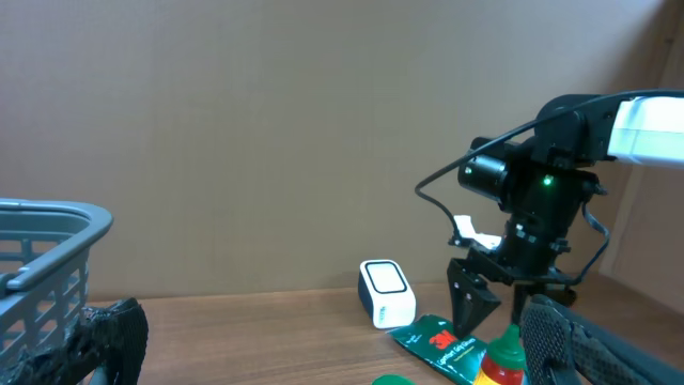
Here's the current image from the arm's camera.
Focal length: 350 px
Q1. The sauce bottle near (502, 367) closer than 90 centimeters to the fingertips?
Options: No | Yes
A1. Yes

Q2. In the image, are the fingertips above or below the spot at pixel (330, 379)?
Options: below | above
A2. above

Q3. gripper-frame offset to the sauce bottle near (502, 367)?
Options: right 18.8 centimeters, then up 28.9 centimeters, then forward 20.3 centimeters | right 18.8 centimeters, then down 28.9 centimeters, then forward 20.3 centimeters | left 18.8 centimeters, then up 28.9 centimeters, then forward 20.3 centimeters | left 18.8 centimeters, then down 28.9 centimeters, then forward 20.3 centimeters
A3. right 18.8 centimeters, then down 28.9 centimeters, then forward 20.3 centimeters

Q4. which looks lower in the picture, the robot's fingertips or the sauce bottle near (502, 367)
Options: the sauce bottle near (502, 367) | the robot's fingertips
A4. the sauce bottle near (502, 367)

